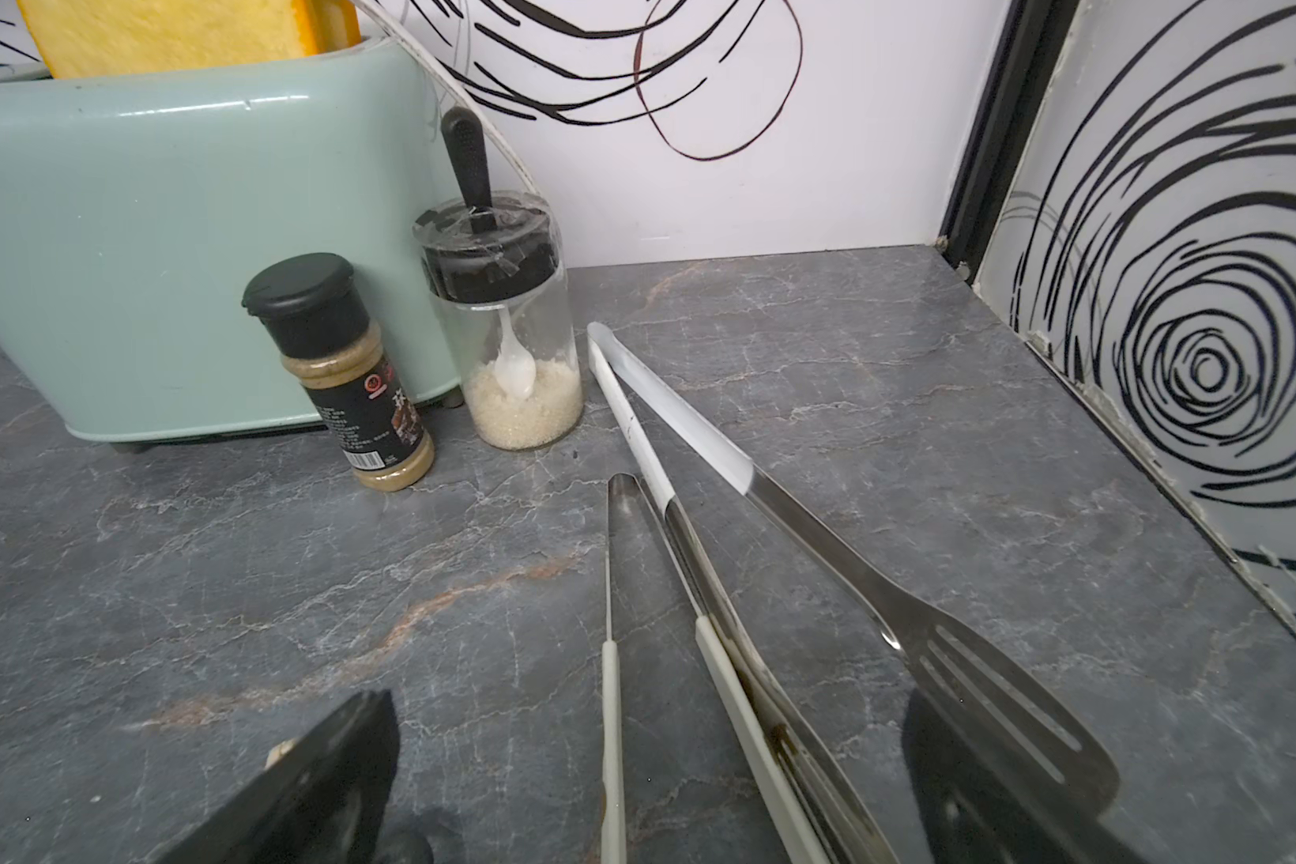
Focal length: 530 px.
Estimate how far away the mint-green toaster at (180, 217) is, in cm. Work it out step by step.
Real size ≈ 15.7 cm
Edge pixels: (166, 73), (203, 435)
Size in the image = √((203 − 166)² + (435 − 73)²) = 364 px
Distance from the camera = focal length × real size / size in the image = 530 × 15.7 / 364 = 22.9 cm
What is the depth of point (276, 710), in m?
0.197
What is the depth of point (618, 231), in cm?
46.0
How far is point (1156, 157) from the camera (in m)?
0.303
